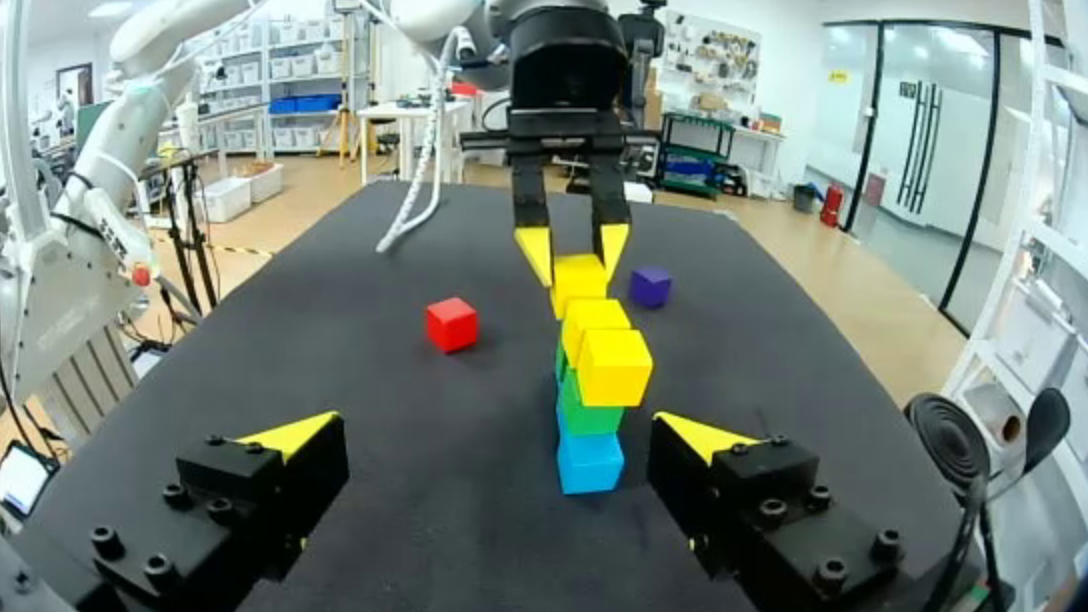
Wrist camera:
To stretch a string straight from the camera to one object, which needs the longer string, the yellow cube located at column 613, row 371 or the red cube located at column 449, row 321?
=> The red cube
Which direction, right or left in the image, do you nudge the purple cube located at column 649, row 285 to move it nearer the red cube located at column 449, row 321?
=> Left
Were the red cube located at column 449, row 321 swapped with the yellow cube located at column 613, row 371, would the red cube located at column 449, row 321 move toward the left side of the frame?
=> No
